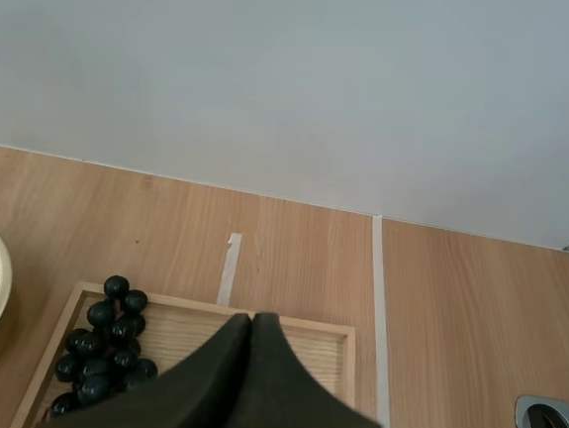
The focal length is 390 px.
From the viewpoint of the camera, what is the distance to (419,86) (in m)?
0.317

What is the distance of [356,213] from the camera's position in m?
0.471

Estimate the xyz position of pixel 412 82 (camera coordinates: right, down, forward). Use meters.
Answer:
(0.105, -0.108, 0.314)

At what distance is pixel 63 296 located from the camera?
36.5 cm

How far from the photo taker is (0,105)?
1.293 ft

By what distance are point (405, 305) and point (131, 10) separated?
14.64 inches

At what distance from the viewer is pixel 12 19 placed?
311 millimetres

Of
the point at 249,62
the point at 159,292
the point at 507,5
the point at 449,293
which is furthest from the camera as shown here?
the point at 449,293

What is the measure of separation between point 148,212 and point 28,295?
0.447ft

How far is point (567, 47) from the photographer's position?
0.272m

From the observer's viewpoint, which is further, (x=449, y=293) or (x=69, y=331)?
(x=449, y=293)

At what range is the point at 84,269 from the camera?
1.253 ft

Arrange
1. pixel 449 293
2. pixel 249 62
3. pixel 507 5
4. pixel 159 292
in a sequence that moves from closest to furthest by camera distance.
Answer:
pixel 507 5, pixel 249 62, pixel 159 292, pixel 449 293

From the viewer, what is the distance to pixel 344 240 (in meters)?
0.447

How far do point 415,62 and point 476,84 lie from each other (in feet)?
0.185

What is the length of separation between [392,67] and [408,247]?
0.741ft

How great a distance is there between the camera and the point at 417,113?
1.113 feet

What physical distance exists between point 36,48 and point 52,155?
5.93 inches

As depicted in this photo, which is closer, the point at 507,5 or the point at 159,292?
the point at 507,5

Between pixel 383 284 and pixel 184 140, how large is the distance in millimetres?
265

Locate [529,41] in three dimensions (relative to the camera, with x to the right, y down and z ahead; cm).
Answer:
(17.8, -12.5, 27.2)

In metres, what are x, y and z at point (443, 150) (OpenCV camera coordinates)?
(0.157, -0.063, 0.372)

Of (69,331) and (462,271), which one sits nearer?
(69,331)
